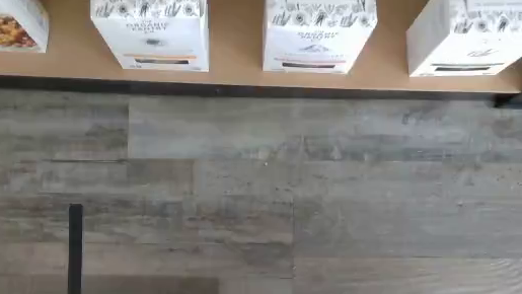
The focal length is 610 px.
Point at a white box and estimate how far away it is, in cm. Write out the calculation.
Pixel: (147, 9)
Edges: (91, 17), (207, 17)
Span in pixels = 207 - 91 = 116 px
True span ≈ 12.5 cm
Distance from the camera = focal length * true span / span in pixels = 610 * 12.5 / 116 = 65.7 cm
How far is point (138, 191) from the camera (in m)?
0.896
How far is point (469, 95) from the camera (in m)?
0.909
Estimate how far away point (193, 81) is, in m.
0.849
